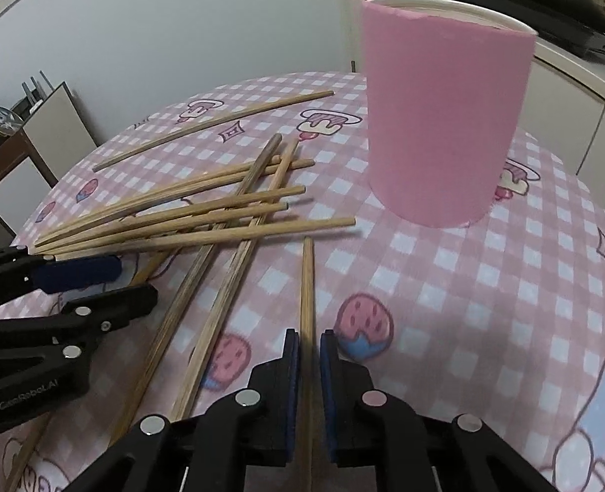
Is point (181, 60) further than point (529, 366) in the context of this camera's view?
Yes

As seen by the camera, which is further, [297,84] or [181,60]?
[181,60]

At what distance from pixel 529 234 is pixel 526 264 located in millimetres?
23

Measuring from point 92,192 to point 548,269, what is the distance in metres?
0.353

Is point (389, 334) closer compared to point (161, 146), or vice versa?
point (389, 334)

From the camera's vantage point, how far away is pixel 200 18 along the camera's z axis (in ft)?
3.517

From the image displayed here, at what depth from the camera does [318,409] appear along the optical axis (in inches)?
4.30

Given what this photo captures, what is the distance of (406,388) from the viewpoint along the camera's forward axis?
4.27 inches

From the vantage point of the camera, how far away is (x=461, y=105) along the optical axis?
9.9 centimetres

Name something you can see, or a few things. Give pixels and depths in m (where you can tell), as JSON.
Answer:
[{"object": "low cabinet", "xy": [34, 157]}, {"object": "pink cup", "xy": [442, 127], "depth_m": 0.111}, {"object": "single chopstick", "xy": [306, 312], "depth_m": 0.134}]

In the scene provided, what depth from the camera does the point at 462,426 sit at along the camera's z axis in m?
0.061

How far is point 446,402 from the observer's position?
101 millimetres

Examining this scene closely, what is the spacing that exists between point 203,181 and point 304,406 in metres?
0.159

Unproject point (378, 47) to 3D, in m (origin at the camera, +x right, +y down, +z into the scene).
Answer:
(0.031, -0.081, 0.104)

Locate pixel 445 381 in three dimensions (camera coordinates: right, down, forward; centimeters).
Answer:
(5.8, 5.5, 10.7)

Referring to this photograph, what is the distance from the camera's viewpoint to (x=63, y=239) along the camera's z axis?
0.653ft

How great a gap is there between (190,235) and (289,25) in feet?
5.056

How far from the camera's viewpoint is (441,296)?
0.430 ft
